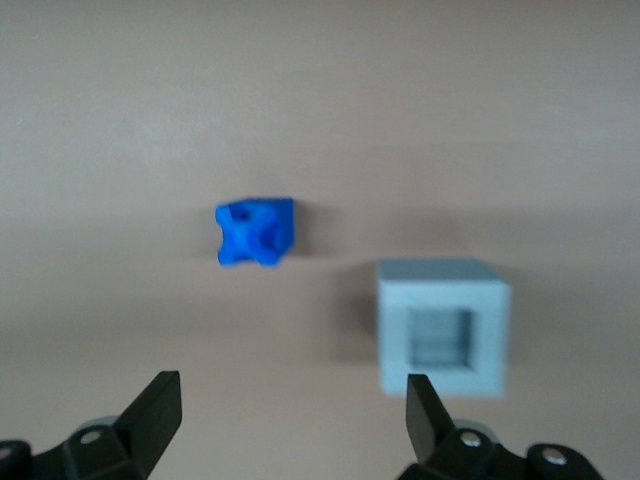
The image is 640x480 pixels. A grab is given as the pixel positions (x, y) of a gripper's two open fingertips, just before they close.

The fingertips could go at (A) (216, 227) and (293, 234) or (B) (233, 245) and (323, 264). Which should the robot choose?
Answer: A

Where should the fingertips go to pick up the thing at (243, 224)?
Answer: [[213, 230], [296, 232]]

